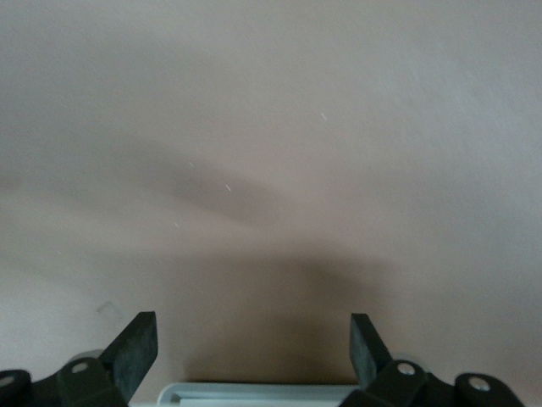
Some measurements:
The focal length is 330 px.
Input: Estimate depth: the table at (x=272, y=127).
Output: 10.0 inches
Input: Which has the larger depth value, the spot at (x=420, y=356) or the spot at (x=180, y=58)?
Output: The spot at (x=420, y=356)
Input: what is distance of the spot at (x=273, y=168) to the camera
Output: 10.4 inches
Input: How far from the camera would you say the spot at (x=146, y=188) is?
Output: 10.9 inches
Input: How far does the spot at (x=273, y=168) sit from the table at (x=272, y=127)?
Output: 1.3 inches
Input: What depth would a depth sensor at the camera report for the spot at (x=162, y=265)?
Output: 12.0 inches
